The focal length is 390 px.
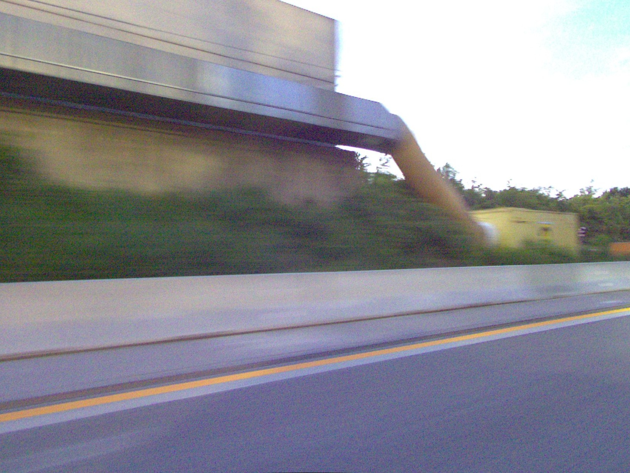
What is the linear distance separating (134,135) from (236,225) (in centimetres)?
410

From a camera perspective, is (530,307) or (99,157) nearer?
(530,307)

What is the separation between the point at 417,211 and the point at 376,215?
2.24m

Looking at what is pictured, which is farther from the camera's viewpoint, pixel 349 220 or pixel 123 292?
pixel 349 220

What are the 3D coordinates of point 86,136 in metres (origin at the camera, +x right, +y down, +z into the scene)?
(-6.04, -2.54, 10.23)

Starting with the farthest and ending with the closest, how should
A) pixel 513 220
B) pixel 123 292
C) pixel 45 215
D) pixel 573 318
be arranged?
pixel 513 220
pixel 573 318
pixel 45 215
pixel 123 292

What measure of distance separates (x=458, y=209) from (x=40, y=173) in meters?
14.5

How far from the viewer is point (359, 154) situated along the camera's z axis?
14.8 meters

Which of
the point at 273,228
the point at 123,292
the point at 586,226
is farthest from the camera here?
the point at 586,226

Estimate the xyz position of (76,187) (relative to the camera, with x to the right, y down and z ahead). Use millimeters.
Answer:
(-5579, -1115, 9041)

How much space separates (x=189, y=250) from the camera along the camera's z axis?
8.18 metres

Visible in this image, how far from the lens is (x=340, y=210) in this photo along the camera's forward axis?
12424 millimetres

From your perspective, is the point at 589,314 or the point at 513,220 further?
the point at 513,220

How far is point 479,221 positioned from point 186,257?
49.7ft

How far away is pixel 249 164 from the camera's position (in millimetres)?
12539

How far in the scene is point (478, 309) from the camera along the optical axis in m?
7.96

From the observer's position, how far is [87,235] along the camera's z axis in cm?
733

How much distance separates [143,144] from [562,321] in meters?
10.9

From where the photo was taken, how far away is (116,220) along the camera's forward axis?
789 cm

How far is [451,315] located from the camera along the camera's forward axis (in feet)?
23.9

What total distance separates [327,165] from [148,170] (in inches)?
238

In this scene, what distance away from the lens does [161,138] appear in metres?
11.2

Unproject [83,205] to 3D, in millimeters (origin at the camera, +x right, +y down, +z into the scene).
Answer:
(-5097, -651, 8495)
